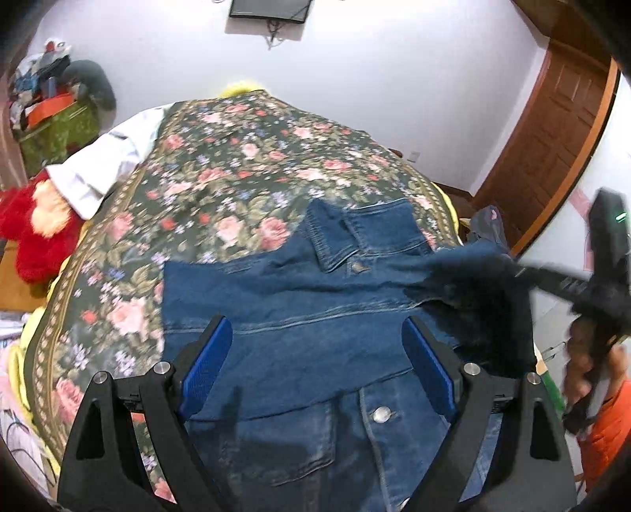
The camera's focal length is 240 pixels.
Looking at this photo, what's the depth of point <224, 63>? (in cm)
Along the camera's viewing axis, point <224, 63> is 96.6 cm out.

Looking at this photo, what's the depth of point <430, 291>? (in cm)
Along the camera's viewing axis, point <430, 291> is 30.5 cm out.

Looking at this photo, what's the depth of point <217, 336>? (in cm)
Along the camera's viewing axis, point <217, 336> is 9.6 cm out.

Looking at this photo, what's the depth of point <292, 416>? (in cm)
Along the camera's viewing axis, point <292, 416> is 20.3 cm out.

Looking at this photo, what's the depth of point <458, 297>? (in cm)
Along the camera's viewing axis, point <458, 297> is 27.2 cm out.

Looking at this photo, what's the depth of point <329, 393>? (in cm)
Along the camera's viewing axis, point <329, 393> is 21.7 cm out.

